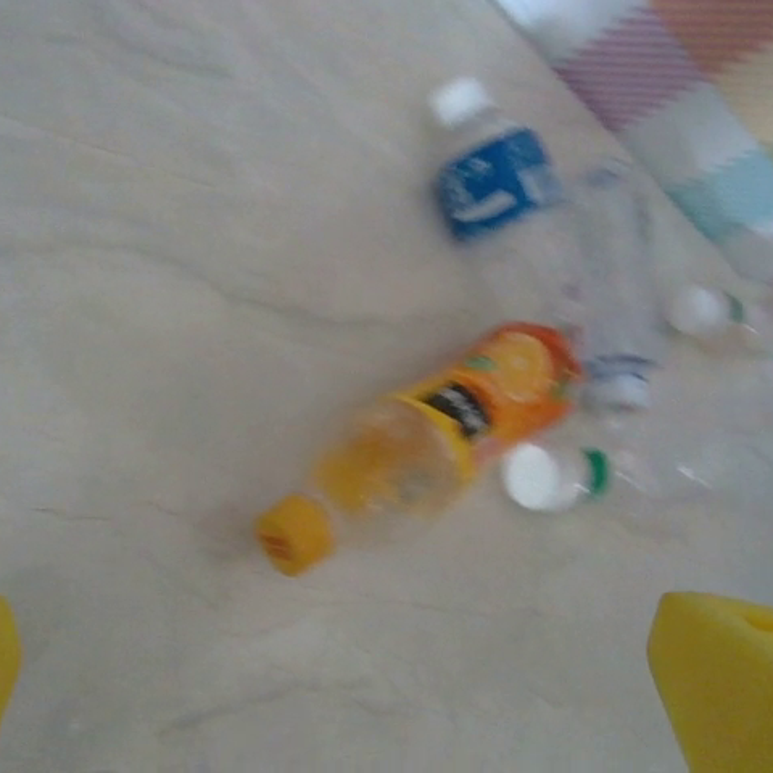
Q1. To slide the blue-labelled bottle at pixel (498, 177) away from the orange cap at pixel (295, 535), which way should I push it, right or left, from the camera's view?
A1. Right

Q2. A guess about which side of the blue-labelled bottle at pixel (498, 177) the orange cap at pixel (295, 535) is on turned out correct. Which side was guessed, left or right?
A2. Left

Q3. If the gripper shifted slightly right, as seen from its camera, would its distance to the white-capped bottle at pixel (554, 479) become smaller or larger?
A3. Smaller

Q4. Sweeping a ruler's edge top-to-bottom across the picture, which object does it meet first, the blue-labelled bottle at pixel (498, 177) or the orange cap at pixel (295, 535)?
A4. The blue-labelled bottle

Q5. A scanner reads this picture one horizontal line at a time, beginning with the bottom line. Which of the blue-labelled bottle at pixel (498, 177) or the white-capped bottle at pixel (554, 479) does it reach first?
A5. The white-capped bottle

